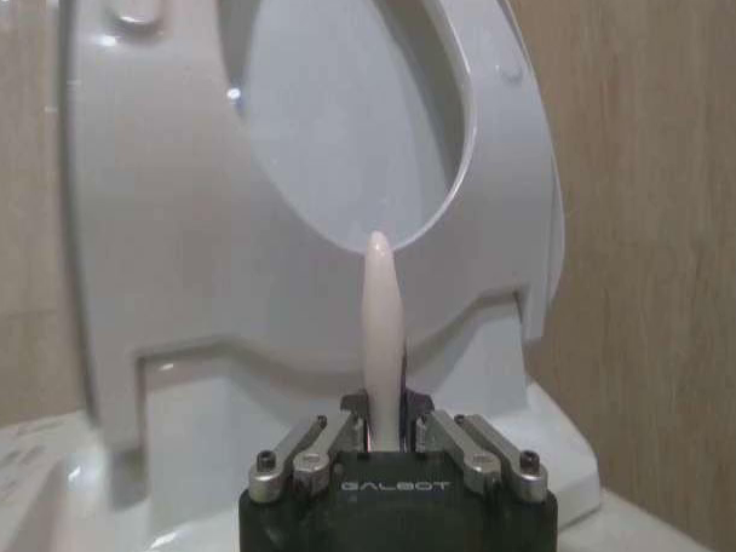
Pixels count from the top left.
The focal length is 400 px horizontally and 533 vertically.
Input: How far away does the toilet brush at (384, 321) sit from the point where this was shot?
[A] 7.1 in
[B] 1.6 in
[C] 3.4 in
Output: [A] 7.1 in
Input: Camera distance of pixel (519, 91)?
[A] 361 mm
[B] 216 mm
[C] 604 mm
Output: [A] 361 mm
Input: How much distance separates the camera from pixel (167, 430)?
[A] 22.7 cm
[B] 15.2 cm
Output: [A] 22.7 cm
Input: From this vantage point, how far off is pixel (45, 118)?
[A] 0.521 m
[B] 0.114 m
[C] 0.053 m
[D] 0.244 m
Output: [A] 0.521 m
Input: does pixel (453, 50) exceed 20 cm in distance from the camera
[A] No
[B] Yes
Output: [B] Yes
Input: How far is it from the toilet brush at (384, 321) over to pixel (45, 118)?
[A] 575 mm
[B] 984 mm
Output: [A] 575 mm
